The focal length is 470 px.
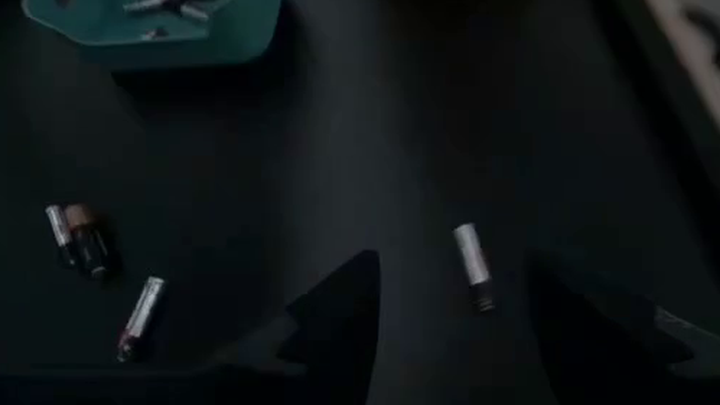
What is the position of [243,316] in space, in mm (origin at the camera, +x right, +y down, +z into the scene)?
(-60, 59, 251)

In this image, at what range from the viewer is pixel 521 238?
0.24 m

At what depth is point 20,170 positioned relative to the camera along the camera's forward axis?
0.33m

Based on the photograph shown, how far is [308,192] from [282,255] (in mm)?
40

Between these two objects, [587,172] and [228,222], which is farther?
[228,222]

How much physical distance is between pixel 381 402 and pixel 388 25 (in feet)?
0.79

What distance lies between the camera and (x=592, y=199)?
23.7 centimetres

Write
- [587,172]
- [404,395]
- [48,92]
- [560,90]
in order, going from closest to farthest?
1. [404,395]
2. [587,172]
3. [560,90]
4. [48,92]

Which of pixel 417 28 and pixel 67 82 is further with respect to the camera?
pixel 67 82

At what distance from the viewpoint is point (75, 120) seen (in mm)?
342

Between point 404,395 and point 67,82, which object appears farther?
point 67,82

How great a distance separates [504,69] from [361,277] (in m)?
0.24

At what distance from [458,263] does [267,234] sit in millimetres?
107

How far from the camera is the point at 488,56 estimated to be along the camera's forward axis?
0.959 ft

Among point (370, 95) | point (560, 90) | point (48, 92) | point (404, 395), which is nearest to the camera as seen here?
point (404, 395)

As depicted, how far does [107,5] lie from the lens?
365mm

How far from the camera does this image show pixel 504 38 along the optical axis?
29.7 cm

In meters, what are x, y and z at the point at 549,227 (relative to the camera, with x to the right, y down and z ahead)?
(0.098, 0.013, 0.236)

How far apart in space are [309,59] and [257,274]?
0.15m

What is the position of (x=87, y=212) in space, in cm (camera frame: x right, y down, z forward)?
(-16.2, 0.6, 29.4)

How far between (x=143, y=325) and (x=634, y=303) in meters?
0.24

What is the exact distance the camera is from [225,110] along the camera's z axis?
12.51 inches

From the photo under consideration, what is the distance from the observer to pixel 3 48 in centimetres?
39.5
